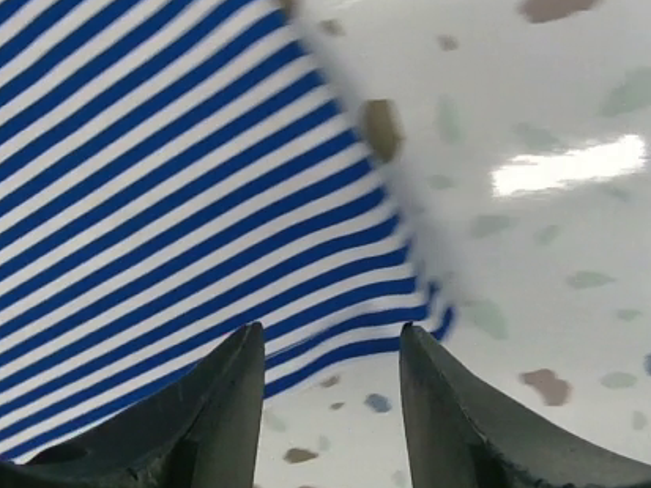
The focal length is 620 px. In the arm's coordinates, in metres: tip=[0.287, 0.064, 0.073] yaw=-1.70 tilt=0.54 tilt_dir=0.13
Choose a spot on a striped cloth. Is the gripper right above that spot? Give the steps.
Striped cloth: pixel (93, 166)
Where the gripper would land: (361, 252)
Gap right in the image ≈ -0.092 m
Gap up in the image ≈ 0.027 m
Image right, in the arm's axes = (cos(yaw), sin(yaw)) = (cos(-1.70), sin(-1.70)) = (-0.129, -0.992)
Image up, in the arm's axes = (-sin(yaw), cos(yaw)) = (0.992, -0.129)
Move = gap right × image right + gap up × image up = -0.092 × (-0.129, -0.992) + 0.027 × (0.992, -0.129) = (0.039, 0.088) m
Target = tip + move = (0.287, 0.064) + (0.039, 0.088) = (0.326, 0.152) m
Length of the move = √(0.039² + 0.088²) = 0.096 m
Lined up (within 0.02 m)? 0.096 ≥ 0.02, so no
